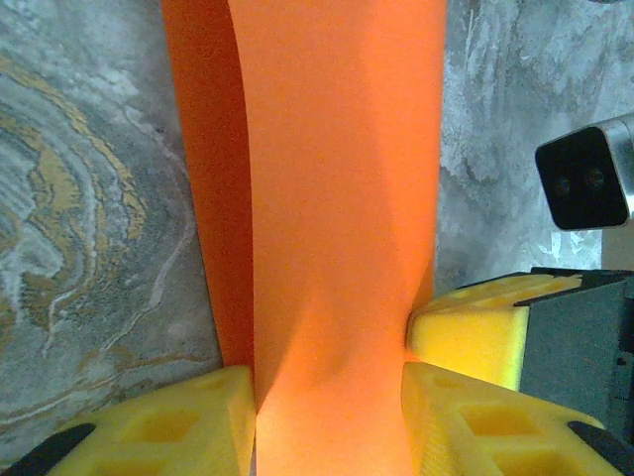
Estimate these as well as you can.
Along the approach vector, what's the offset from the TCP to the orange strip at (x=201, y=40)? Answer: 15 millimetres
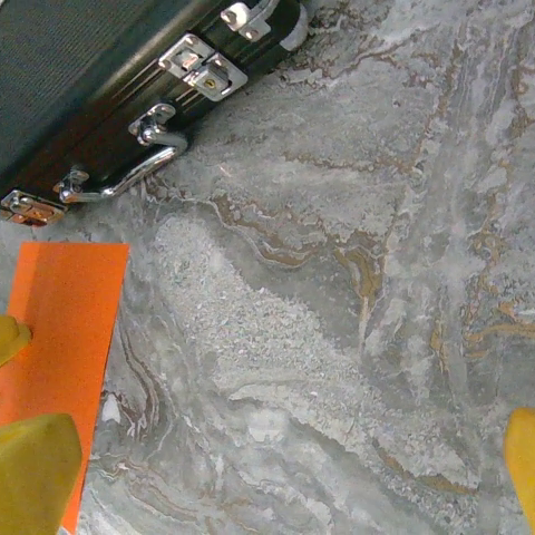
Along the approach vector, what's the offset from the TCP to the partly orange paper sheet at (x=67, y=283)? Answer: 244 millimetres
